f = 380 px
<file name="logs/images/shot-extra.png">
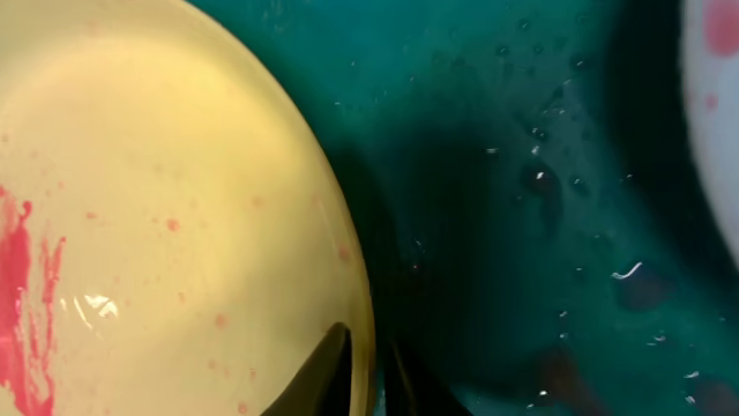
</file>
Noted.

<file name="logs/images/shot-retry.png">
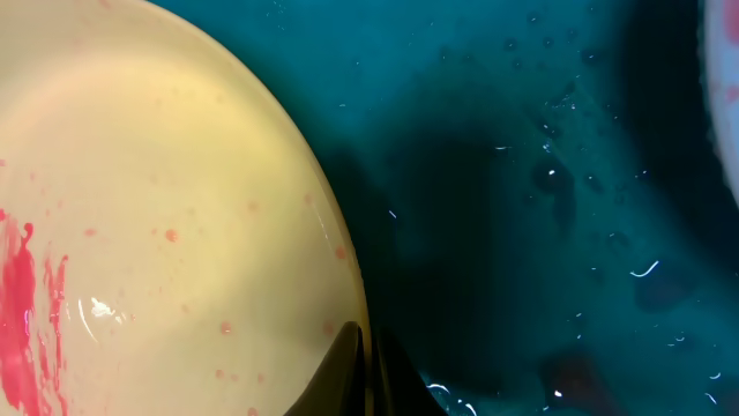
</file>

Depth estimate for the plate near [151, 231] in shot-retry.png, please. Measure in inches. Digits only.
4.6
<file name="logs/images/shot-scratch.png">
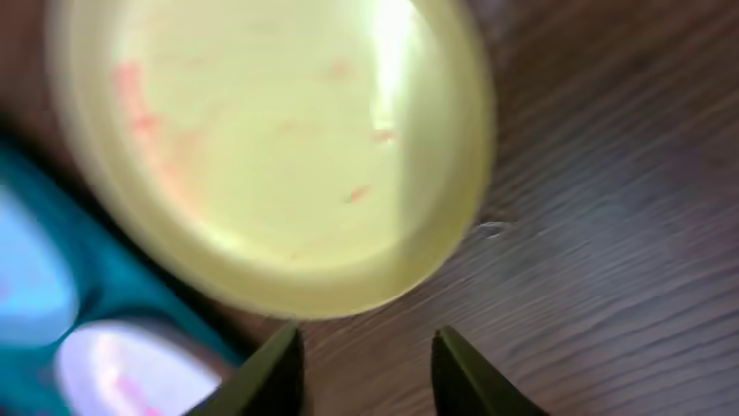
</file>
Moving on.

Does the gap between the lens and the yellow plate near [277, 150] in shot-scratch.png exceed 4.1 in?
yes
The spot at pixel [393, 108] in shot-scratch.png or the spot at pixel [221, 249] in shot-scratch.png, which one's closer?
spot at pixel [393, 108] in shot-scratch.png
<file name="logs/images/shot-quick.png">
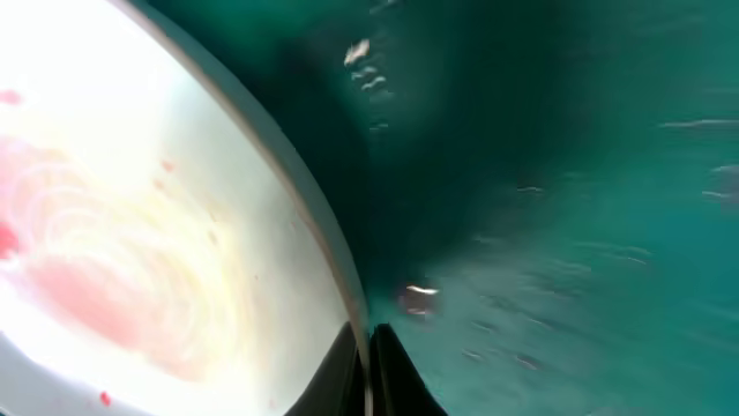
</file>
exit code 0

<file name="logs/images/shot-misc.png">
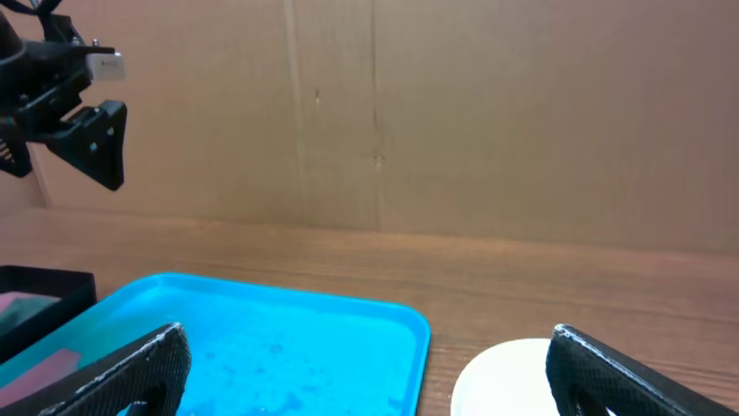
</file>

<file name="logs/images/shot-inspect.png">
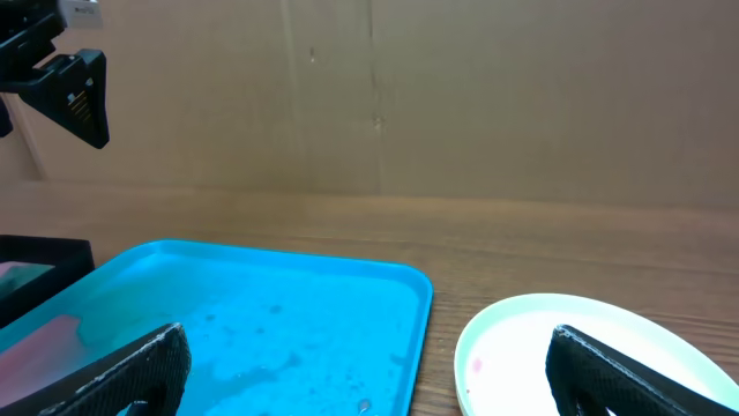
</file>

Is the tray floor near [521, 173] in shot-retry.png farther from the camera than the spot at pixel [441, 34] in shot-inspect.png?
no
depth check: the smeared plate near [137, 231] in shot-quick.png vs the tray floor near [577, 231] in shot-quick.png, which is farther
smeared plate
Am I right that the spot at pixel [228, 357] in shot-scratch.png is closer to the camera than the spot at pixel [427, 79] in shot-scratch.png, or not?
no
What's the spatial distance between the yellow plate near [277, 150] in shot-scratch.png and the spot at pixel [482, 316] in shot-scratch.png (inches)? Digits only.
5.2
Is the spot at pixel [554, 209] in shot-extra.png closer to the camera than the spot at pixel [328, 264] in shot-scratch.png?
yes
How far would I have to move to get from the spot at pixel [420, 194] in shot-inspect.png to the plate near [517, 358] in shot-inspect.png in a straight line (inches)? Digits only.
14.3
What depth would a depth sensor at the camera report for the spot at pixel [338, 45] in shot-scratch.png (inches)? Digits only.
5.7
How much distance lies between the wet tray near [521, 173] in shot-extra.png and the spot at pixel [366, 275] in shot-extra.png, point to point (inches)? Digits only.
1.8
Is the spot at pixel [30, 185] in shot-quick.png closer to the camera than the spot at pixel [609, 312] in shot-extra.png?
no
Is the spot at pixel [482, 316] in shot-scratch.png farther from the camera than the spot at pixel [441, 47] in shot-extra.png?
yes
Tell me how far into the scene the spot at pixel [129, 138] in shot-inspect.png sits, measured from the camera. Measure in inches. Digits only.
29.5
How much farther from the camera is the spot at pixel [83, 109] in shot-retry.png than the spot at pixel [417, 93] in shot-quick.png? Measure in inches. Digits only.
1.5
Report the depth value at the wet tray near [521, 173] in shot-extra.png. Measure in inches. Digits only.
3.4
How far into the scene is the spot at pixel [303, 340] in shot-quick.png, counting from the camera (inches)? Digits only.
4.2
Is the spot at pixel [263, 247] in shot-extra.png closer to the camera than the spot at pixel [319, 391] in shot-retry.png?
no
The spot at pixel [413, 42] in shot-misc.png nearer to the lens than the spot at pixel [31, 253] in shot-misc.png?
yes
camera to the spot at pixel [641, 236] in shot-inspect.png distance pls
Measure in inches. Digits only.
18.4
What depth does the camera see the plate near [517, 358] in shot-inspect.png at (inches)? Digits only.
11.8
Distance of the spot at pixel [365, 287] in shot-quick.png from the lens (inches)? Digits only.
4.3
